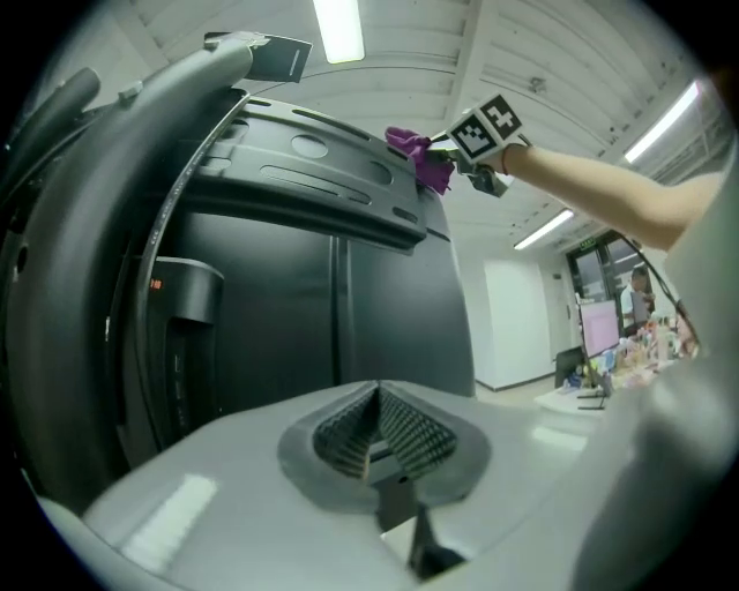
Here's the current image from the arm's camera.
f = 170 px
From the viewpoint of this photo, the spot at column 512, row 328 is 2.682m away.
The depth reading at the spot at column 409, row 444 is 0.075m.
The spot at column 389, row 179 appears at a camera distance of 0.147m.
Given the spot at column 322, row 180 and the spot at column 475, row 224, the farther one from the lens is the spot at column 475, row 224.
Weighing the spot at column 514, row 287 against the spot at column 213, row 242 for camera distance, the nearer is the spot at column 213, row 242.
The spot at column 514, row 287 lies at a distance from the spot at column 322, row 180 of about 3.868m.
